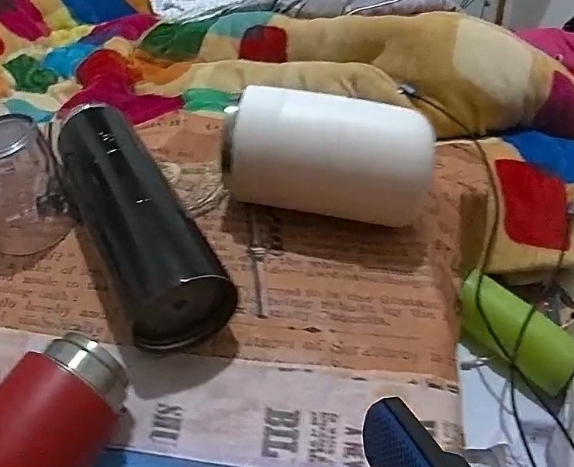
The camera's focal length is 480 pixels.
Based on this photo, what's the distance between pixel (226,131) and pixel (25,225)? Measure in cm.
15.2 cm.

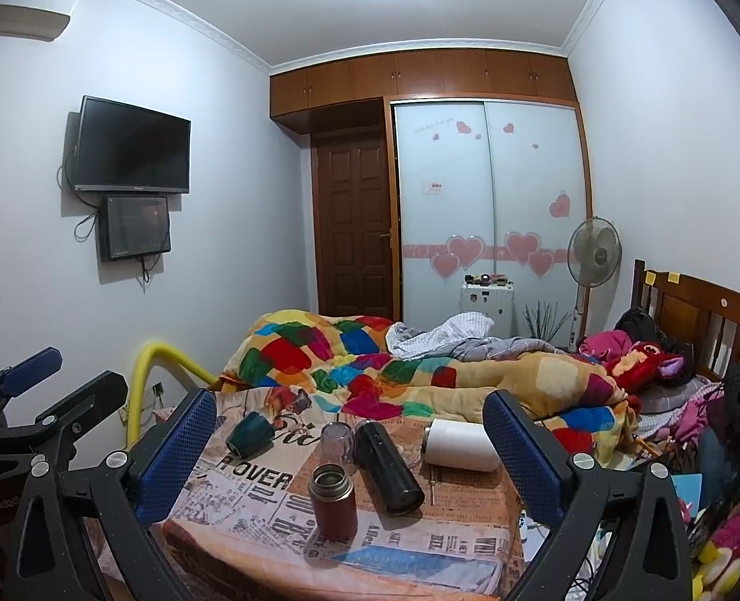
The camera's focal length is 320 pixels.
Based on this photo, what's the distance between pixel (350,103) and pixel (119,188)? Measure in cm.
187.5 cm.

